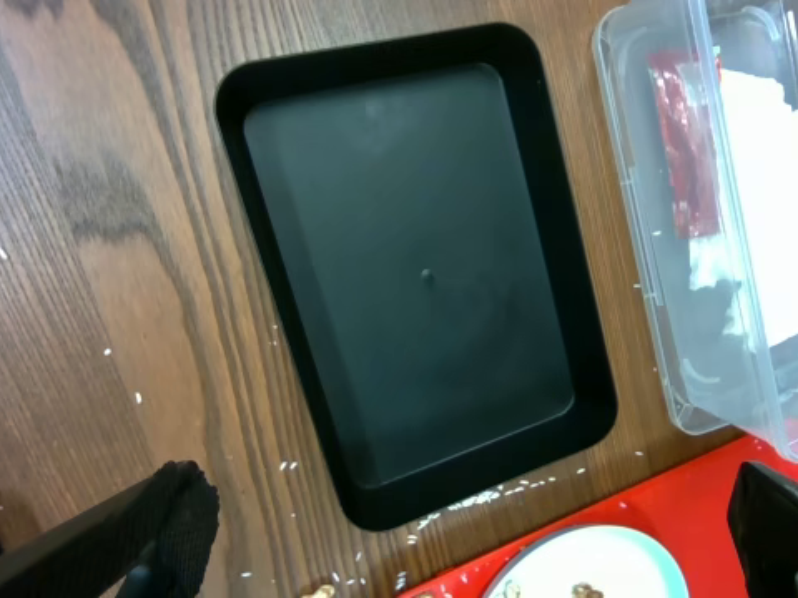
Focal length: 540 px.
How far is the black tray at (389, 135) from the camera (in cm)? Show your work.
Real size ≈ 28.6 cm
Edge pixels: (364, 45), (501, 480)
Size in pixels = √((501 - 364)² + (480 - 45)²) = 456 px
Distance = focal length · real size / size in pixels = 540 · 28.6 / 456 = 33.9 cm
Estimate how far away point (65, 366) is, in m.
0.295
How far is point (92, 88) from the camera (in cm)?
28.9
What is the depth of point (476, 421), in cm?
37.3
